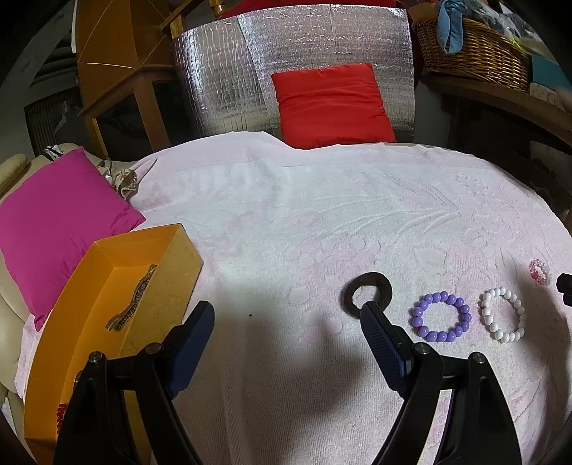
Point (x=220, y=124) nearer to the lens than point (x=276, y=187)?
no

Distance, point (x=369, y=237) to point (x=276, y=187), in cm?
20.3 cm

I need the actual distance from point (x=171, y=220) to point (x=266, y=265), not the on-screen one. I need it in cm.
25.6 cm

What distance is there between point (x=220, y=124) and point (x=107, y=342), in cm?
94.1 cm

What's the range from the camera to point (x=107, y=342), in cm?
17.7 cm

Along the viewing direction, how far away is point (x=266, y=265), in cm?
23.9 cm

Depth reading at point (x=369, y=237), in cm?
23.8 cm

